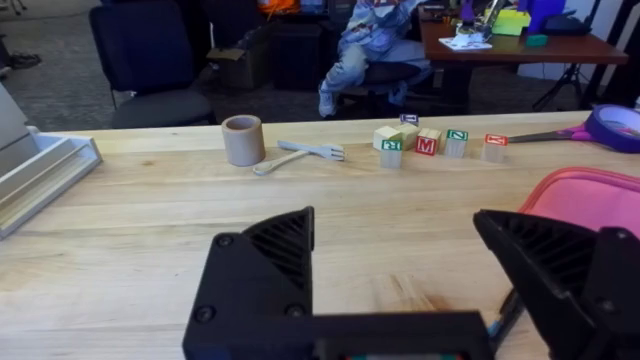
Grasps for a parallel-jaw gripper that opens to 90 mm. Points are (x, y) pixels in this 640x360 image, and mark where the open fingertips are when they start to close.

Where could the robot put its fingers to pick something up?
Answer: [[218, 144], [269, 137]]

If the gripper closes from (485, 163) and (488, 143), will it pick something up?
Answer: Yes

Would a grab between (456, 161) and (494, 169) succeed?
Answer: No

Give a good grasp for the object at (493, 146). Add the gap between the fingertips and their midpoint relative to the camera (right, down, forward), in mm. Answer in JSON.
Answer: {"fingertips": [[474, 150], [510, 157]], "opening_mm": 51, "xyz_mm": [262, -45, 546]}

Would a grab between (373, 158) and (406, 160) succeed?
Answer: Yes

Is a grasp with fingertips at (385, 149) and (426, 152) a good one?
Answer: No

